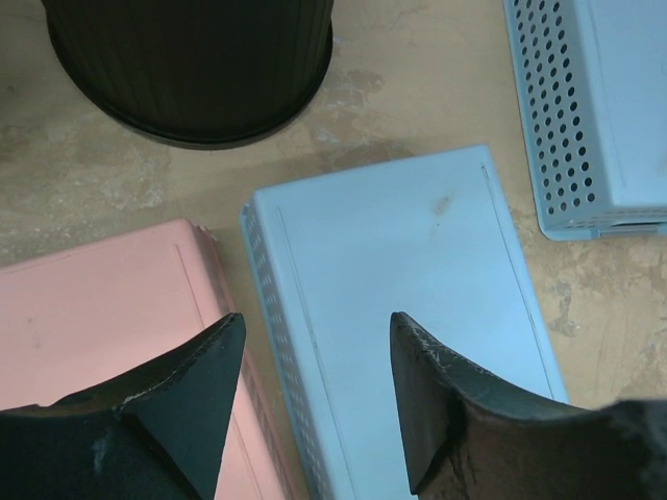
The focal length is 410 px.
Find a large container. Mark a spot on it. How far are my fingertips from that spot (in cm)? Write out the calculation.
Where the fingertips would meet: pixel (316, 321), depth ≈ 14.8 cm
Large container: pixel (198, 73), depth ≈ 26.1 cm
Ahead = object depth − fingertip depth = 26.1 − 14.8 = 11.3 cm
Right of the fingertips ≈ -8.3 cm
Down from the fingertips ≈ -14.2 cm
Straight-line distance = √(ahead² + right² + down²) = √(11.3² + (-8.3)² + (-14.2)²) = 20.0 cm
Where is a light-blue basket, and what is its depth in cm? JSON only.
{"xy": [589, 57], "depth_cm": 36.2}
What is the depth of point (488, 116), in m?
0.426
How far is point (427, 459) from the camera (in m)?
0.091
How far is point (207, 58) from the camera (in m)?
0.249
